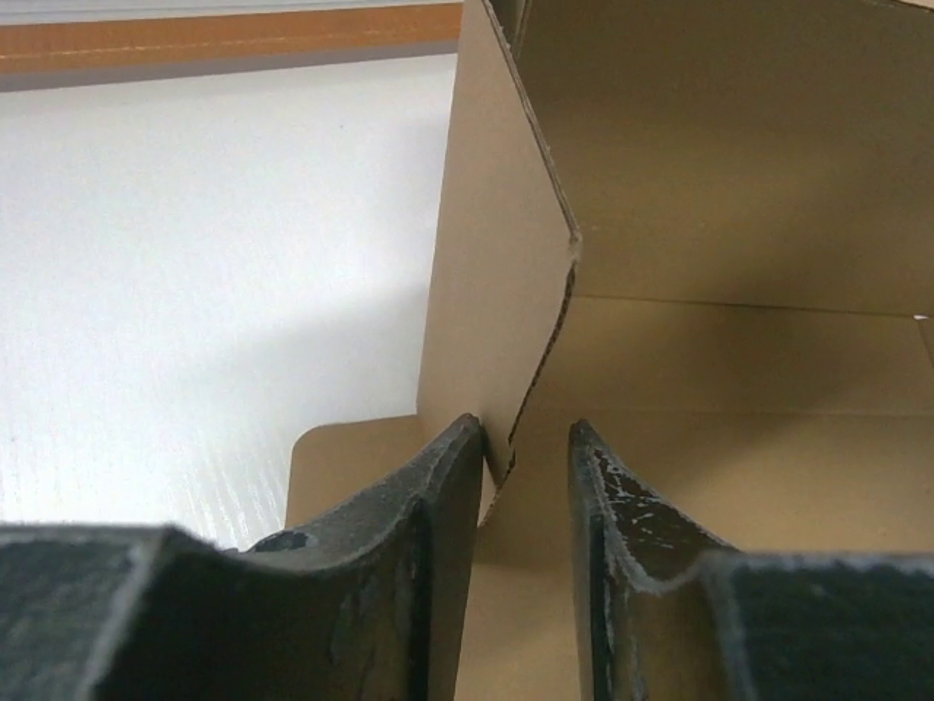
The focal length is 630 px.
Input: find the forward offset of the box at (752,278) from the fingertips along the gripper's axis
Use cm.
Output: 13 centimeters
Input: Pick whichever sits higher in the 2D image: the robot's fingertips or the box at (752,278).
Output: the box at (752,278)
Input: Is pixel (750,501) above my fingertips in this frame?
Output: no
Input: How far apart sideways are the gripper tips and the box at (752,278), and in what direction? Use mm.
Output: 98 millimeters right
